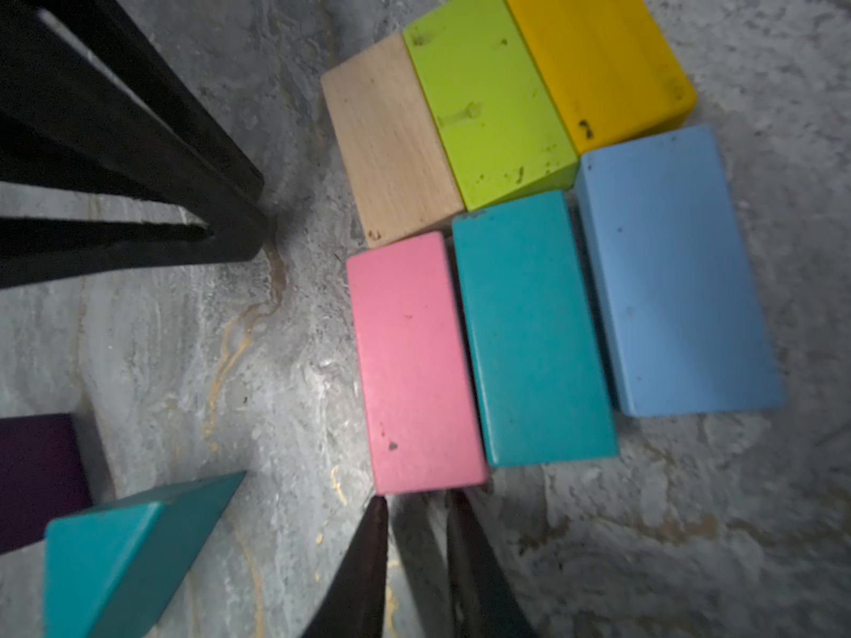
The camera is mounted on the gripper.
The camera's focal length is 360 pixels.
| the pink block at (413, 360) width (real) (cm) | 2.7 |
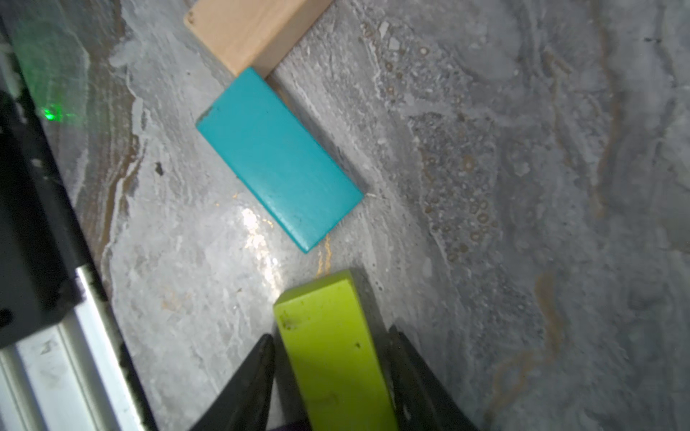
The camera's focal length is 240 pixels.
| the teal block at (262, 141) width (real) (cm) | 2.8 |
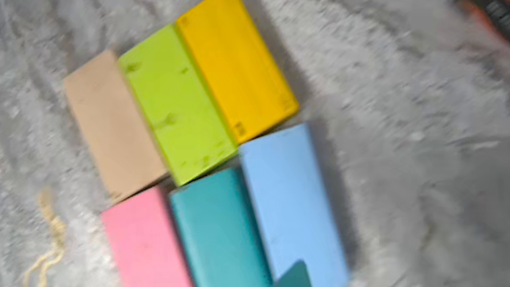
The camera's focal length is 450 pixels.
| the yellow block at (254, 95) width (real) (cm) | 2.9 |
